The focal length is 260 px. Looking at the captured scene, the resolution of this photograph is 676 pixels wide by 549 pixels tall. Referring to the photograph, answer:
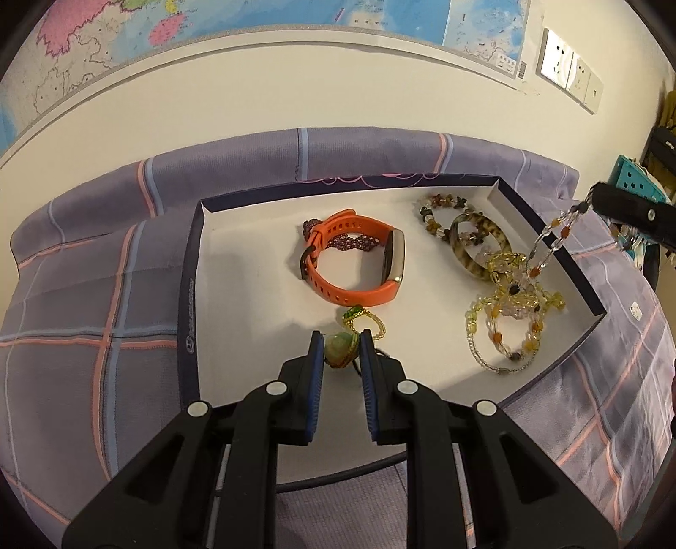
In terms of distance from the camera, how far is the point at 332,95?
21.6cm

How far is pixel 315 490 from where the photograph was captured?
0.09 m

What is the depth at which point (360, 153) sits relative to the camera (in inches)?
9.80

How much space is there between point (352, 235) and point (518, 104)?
0.34 meters

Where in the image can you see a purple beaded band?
(351, 242)

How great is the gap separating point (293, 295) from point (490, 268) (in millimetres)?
141

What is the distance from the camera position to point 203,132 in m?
0.21

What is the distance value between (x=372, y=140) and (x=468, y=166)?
0.457 feet

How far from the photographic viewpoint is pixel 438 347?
0.14 meters

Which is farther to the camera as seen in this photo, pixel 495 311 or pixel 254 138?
pixel 254 138

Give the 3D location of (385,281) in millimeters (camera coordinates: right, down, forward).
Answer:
(26, 5, 144)

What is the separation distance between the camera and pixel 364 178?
0.656ft

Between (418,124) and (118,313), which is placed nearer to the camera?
(118,313)

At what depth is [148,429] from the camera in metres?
0.09

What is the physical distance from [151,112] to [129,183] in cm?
7.6

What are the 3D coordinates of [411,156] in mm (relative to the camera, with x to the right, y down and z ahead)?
(81, -131, 262)

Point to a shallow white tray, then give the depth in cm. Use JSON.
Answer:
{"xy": [237, 304], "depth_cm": 15.0}

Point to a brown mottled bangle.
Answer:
(480, 247)

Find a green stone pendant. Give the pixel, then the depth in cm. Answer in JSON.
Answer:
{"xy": [338, 349], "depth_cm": 12.2}

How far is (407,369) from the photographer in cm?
13.4

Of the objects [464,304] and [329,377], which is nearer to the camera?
[329,377]

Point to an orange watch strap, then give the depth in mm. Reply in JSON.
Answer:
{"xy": [351, 264], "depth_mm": 176}
